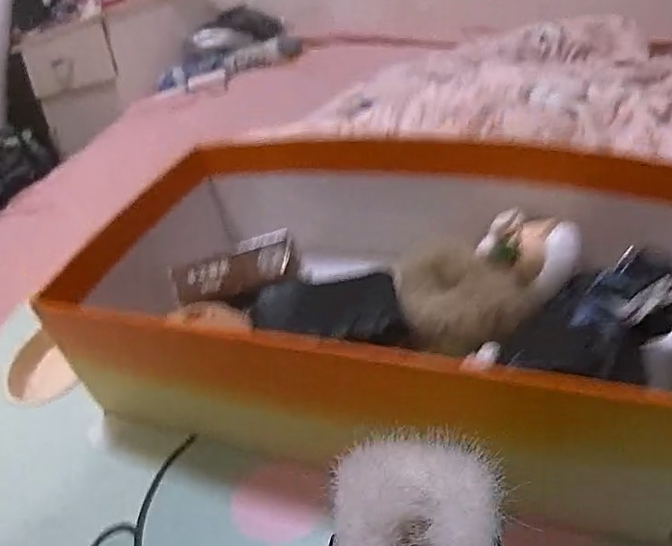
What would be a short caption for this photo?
Open box of assorted items beside a bed

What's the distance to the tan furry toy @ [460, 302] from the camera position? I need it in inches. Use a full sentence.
From the lens, the tan furry toy @ [460, 302] is about 8.1 inches away.

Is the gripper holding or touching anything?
A fuzzy white object shows at the bottom edge, but it isn't clear whether the gripper is holding it.

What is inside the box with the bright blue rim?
The rim is orange, not blue; it holds mixed items.

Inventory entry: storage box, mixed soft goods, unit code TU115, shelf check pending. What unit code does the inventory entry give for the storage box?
The unit code given is TU115.

